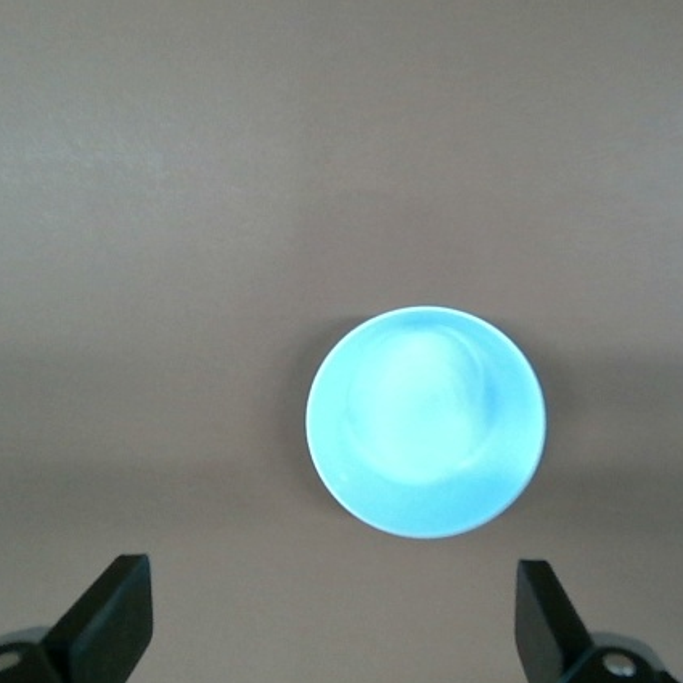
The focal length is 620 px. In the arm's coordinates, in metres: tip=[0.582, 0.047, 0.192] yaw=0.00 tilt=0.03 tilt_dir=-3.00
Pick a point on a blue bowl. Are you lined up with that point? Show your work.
Blue bowl: pixel (428, 412)
Spot straight below the gripper: (367, 412)
Offset right in the picture ≈ 0.034 m
Offset up in the picture ≈ -0.001 m
Picture right, in the arm's axes = (cos(yaw), sin(yaw)) = (cos(0.00), sin(0.00)) = (1.000, 0.000)
Picture up, in the arm's axes = (-sin(yaw), cos(yaw)) = (0.000, 1.000)
Move = offset right × picture right + offset up × picture up = 0.034 × (1.000, 0.000) + (-0.001) × (0.000, 1.000) = (0.034, -0.001) m
Target = tip + move = (0.582, 0.047) + (0.034, -0.001) = (0.616, 0.046) m
Distance to move = √(0.034² + (-0.001)²) = 0.034 m
Lined up (within 0.02 m)? 0.034 ≥ 0.02, so no
